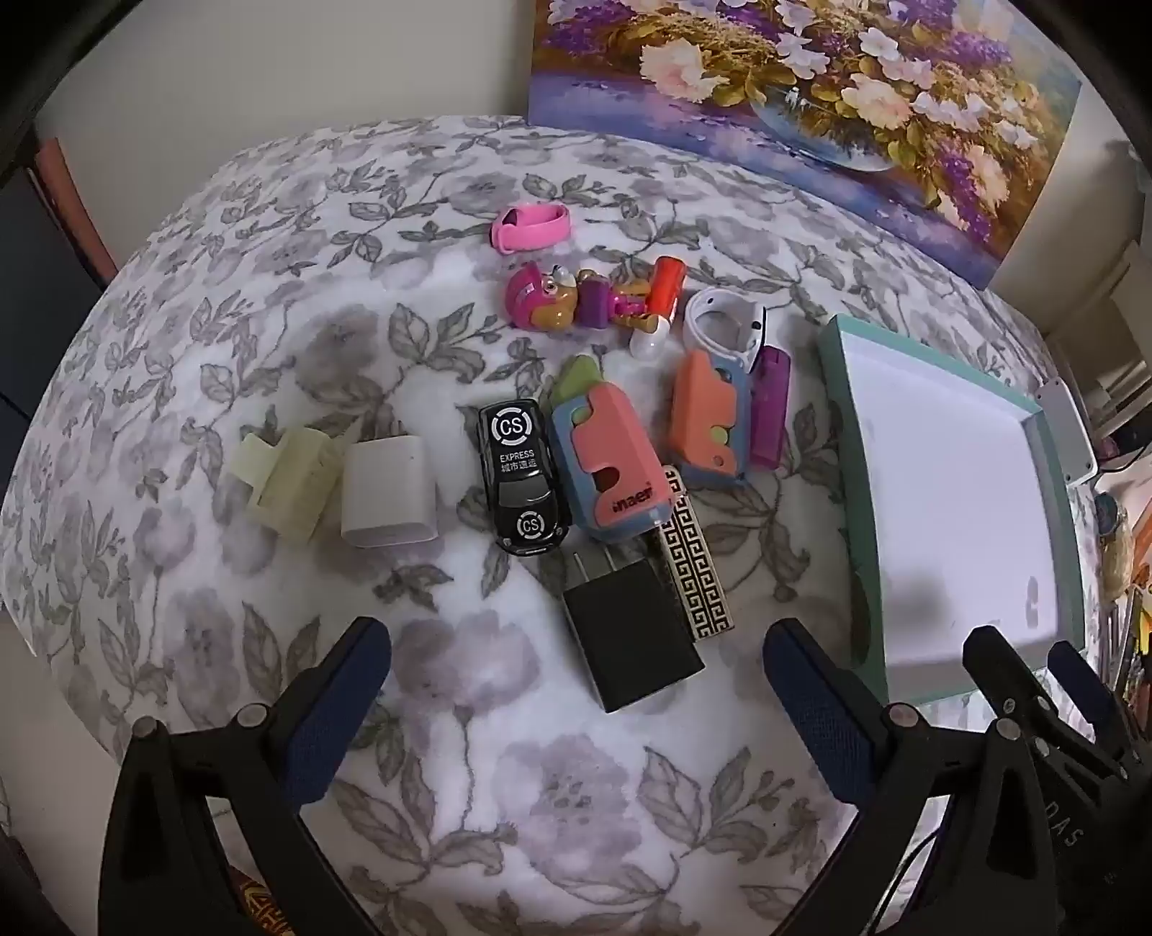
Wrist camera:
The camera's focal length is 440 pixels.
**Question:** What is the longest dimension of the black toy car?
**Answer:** 0.067 meters

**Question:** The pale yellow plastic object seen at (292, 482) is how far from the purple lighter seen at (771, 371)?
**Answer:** 0.257 meters

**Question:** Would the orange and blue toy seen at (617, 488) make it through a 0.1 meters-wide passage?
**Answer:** yep

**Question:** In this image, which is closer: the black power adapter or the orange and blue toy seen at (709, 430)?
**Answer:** the black power adapter

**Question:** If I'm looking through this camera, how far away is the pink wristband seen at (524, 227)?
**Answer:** 0.238 meters

